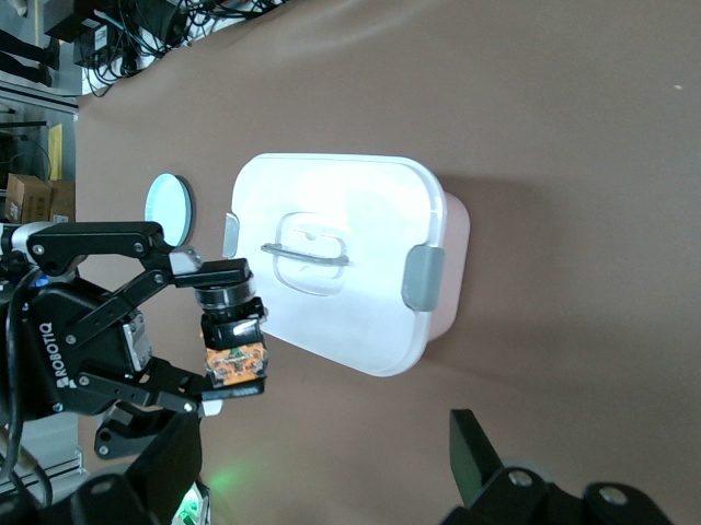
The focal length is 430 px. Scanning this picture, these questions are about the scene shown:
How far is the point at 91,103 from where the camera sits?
127.8cm

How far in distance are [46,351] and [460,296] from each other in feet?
1.48

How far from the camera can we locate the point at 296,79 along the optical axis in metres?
0.74

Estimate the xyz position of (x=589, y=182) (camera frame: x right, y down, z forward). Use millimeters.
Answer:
(262, -91, 466)

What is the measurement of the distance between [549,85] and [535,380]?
34.7 centimetres

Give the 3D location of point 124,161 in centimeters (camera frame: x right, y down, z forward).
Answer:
(-62.5, -28.2, 115.0)

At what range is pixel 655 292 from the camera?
0.43 m

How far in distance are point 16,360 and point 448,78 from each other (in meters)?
0.55

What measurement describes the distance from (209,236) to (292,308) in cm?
44.8

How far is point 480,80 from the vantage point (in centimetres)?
53.9

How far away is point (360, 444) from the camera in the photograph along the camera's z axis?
2.179 feet

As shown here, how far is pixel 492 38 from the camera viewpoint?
20.81 inches

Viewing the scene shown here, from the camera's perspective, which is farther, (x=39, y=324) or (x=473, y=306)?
(x=473, y=306)

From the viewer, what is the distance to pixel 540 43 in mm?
494

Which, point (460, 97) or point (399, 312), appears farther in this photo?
point (460, 97)

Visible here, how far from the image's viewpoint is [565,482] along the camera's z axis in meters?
0.48

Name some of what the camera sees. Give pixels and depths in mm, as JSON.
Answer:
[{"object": "orange switch", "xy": [232, 348], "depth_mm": 247}]

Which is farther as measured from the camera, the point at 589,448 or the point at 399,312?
the point at 589,448
